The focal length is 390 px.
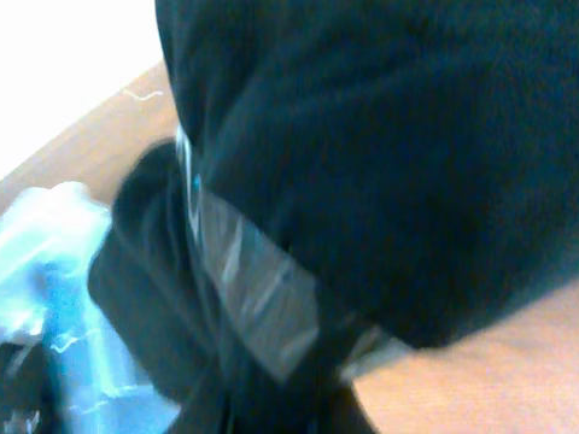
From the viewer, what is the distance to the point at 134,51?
1.662 feet

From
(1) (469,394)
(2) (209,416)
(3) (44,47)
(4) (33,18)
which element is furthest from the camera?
(3) (44,47)

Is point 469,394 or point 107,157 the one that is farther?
point 107,157

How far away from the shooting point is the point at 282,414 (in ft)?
0.200

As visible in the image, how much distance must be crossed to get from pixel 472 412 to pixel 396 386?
0.165 feet

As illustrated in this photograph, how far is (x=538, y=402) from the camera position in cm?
26.1

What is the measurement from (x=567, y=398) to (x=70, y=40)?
1.943 ft

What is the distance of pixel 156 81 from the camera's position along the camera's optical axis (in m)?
0.505

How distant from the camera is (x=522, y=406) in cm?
26.4

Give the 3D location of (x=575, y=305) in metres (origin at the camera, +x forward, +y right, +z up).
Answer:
(0.262, 0.178, -0.055)

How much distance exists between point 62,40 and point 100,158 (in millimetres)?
157

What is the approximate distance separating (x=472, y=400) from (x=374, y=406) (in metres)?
0.068

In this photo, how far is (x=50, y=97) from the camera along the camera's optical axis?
542 mm

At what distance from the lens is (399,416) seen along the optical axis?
29.5 centimetres

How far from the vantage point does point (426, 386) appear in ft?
0.953

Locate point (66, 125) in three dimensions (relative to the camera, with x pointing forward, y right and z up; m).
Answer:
(0.599, -0.360, 0.148)

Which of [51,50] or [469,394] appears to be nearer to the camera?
[469,394]
